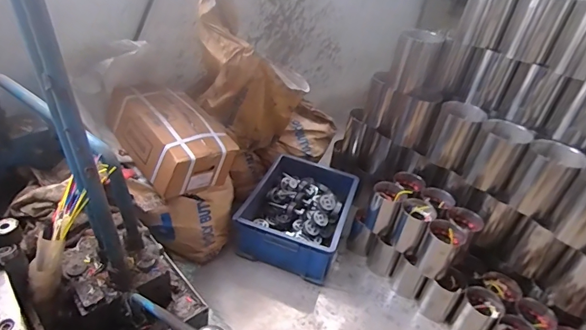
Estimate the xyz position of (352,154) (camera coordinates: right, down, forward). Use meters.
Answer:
(0.204, -0.038, 1.415)

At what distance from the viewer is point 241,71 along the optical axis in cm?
101.3

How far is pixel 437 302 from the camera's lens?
1.093 m

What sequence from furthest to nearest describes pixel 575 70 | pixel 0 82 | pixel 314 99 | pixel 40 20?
pixel 314 99
pixel 575 70
pixel 0 82
pixel 40 20

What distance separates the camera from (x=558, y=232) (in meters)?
1.009

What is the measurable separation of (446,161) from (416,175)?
9.9cm

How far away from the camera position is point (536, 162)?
101.6cm

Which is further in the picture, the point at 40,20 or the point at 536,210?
the point at 536,210

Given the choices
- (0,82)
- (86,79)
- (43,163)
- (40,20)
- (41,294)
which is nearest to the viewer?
(40,20)

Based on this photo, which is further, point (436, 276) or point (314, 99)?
point (314, 99)

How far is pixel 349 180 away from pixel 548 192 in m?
0.538

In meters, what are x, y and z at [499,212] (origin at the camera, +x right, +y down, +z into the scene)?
(0.541, 0.124, 1.109)

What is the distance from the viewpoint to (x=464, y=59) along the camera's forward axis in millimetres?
1174

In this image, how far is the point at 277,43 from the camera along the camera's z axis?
1.574m

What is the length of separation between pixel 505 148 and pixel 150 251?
898mm

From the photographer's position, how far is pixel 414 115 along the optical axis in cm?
121.2

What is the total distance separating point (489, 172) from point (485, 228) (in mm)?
161

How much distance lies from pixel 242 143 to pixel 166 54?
0.396 meters

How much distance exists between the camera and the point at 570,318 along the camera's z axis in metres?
1.022

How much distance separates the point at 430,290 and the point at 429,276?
2.07 inches

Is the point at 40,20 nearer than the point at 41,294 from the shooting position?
Yes

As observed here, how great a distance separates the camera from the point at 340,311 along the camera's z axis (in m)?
1.076

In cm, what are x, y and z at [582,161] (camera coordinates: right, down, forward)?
(67.4, -1.1, 99.7)
